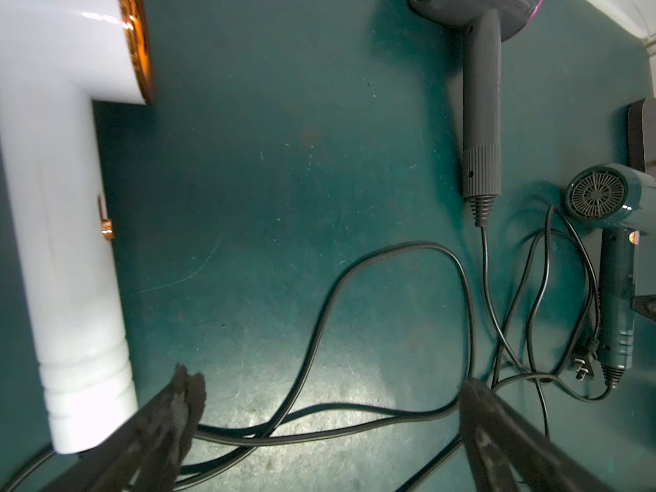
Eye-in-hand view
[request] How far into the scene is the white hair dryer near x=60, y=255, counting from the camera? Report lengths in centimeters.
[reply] 12.2 centimeters
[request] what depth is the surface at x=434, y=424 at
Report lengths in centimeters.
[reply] 25.3 centimeters
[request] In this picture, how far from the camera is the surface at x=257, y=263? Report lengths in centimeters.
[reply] 19.6 centimeters
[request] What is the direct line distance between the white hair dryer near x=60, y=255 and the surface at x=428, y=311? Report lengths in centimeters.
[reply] 25.7 centimeters
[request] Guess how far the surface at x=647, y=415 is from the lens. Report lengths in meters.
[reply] 0.417 meters
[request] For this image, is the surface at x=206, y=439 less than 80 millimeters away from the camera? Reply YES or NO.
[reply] NO
